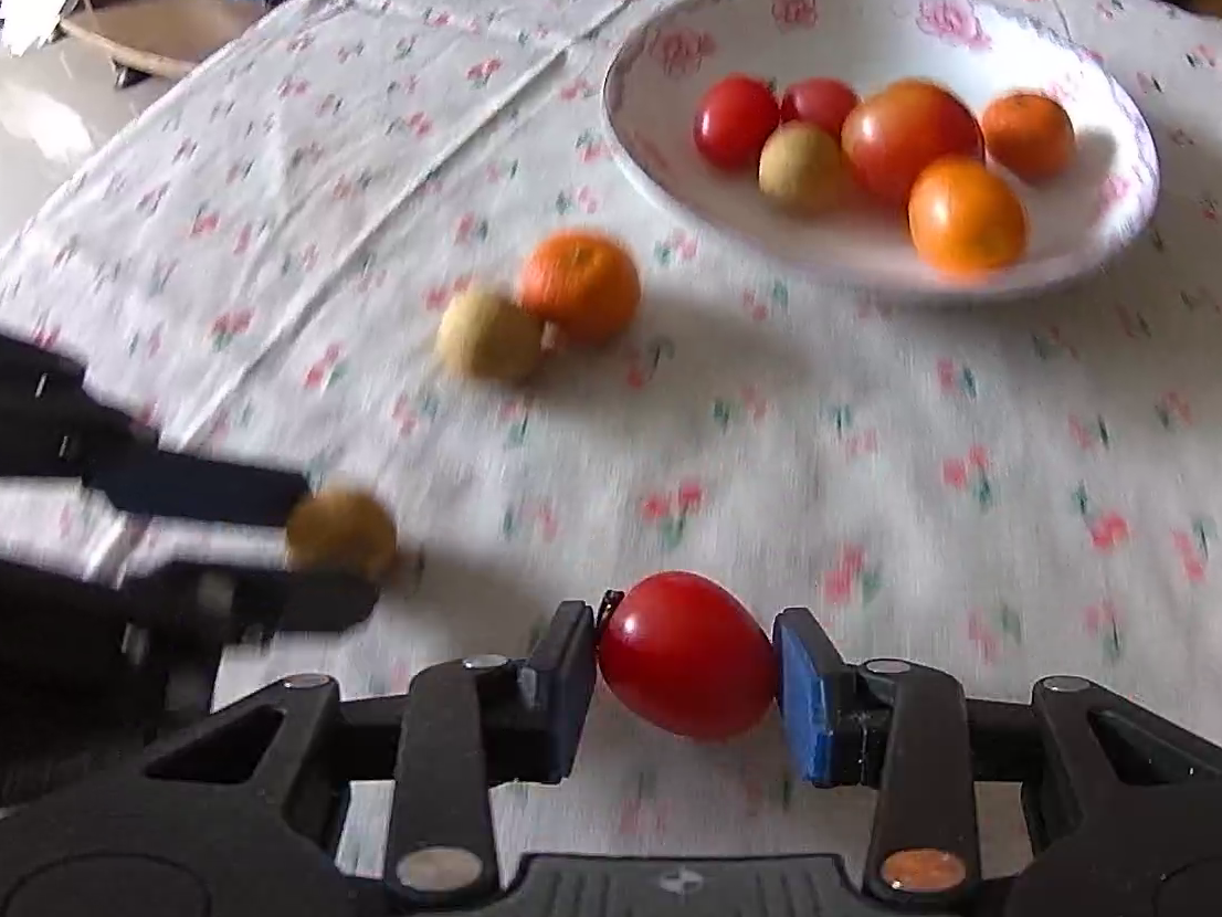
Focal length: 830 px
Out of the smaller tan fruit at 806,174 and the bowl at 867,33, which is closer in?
The smaller tan fruit
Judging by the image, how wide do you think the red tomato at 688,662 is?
~1.2 inches
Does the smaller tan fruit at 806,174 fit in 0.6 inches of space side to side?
No
